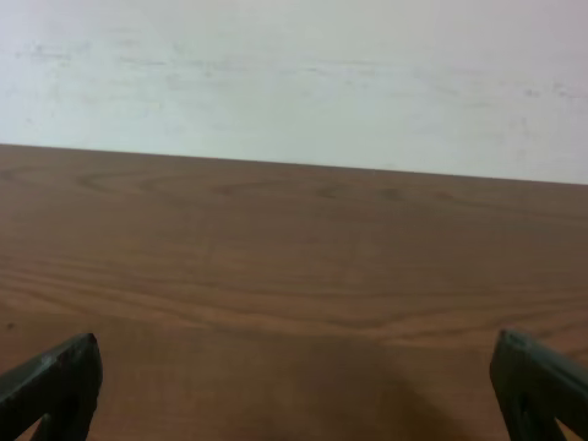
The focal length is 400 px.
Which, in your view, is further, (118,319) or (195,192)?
(195,192)

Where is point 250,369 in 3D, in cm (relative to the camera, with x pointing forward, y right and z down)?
(28.9, -3.2, 10.8)

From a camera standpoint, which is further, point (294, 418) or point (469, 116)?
point (469, 116)

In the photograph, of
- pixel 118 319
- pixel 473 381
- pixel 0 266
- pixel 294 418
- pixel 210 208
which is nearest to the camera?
pixel 294 418

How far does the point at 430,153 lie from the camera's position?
1.911ft

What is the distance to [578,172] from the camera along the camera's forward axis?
1.894 feet

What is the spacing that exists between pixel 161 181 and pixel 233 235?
0.170 m

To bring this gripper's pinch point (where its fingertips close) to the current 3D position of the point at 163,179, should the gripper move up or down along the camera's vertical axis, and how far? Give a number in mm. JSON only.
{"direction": "up", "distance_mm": 91}

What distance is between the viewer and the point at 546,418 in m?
0.076

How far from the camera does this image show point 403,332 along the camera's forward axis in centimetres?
32.6

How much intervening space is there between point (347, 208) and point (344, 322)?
198mm

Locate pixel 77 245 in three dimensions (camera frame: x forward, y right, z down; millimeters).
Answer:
(410, -224, 26)

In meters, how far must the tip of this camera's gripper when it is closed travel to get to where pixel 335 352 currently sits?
0.225

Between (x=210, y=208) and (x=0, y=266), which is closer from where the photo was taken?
(x=0, y=266)

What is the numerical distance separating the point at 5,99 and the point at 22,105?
0.027 m

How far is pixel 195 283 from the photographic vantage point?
36.7 cm

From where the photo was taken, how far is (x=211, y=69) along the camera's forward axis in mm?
550

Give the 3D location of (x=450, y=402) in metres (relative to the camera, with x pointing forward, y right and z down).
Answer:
(0.274, 0.108, 0.126)

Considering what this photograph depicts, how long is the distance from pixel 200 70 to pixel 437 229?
0.382 metres

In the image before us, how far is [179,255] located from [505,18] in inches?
19.14

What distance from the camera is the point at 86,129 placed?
60.9 cm

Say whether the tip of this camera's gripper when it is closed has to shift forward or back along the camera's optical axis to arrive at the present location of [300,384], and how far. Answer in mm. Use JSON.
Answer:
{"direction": "forward", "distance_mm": 186}

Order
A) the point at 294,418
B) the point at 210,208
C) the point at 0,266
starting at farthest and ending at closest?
1. the point at 210,208
2. the point at 0,266
3. the point at 294,418

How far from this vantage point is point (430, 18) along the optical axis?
49.9 cm

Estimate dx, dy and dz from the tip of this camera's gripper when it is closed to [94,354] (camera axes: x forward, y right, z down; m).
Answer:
(-0.001, -0.047, -0.003)

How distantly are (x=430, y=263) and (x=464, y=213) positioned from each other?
0.430ft

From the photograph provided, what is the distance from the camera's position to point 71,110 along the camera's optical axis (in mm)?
596
